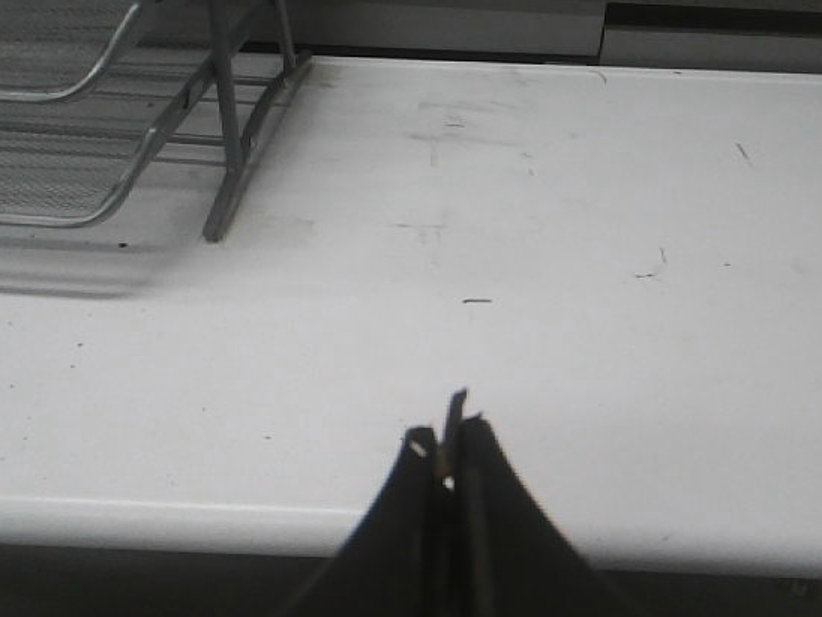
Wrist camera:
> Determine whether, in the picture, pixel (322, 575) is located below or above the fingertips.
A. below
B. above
A
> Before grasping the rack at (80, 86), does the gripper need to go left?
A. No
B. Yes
B
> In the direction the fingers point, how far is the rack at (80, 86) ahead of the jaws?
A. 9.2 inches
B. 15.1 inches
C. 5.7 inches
A
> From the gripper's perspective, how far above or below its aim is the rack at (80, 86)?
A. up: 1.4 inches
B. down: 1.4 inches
A
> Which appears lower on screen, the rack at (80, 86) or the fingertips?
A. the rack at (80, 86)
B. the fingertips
B
